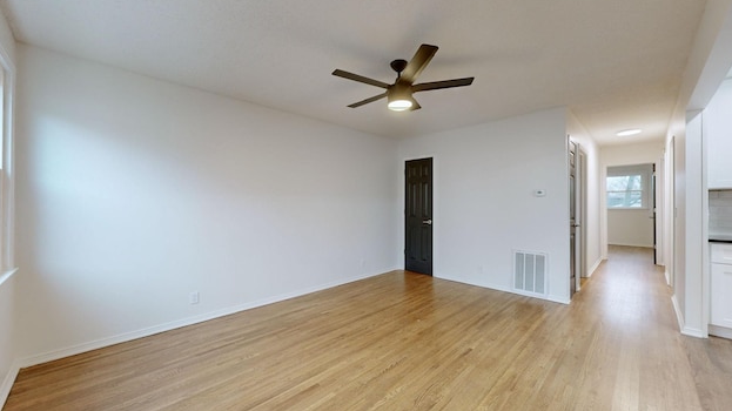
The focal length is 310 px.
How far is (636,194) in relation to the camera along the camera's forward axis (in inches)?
355

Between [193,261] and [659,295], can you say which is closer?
[193,261]

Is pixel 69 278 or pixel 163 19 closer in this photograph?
pixel 163 19

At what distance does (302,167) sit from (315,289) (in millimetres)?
1798

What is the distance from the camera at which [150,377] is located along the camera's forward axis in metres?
2.36

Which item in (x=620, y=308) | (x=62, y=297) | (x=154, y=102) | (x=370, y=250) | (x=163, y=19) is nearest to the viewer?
(x=163, y=19)

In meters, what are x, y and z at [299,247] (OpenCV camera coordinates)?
(-0.95, 0.59, 4.39)

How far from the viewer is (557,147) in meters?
4.06

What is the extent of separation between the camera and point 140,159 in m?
3.03

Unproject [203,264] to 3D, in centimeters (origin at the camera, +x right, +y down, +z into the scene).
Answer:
(-182, 66, 348)

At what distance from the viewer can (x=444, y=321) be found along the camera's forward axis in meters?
3.42

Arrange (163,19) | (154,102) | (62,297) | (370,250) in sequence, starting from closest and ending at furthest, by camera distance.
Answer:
(163,19), (62,297), (154,102), (370,250)

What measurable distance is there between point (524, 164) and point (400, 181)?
2.28 metres

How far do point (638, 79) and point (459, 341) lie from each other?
3.17 metres

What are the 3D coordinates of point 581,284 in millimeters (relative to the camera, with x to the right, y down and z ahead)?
(3435, 1265, 4950)

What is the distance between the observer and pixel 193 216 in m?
3.40

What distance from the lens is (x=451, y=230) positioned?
522 centimetres

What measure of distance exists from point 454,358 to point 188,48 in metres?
3.41

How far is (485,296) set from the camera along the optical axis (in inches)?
169

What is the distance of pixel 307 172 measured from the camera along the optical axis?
450 cm

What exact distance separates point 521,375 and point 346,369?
52.8 inches

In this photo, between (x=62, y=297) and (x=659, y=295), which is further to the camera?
(x=659, y=295)

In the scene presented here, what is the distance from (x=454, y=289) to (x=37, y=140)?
4.89 meters
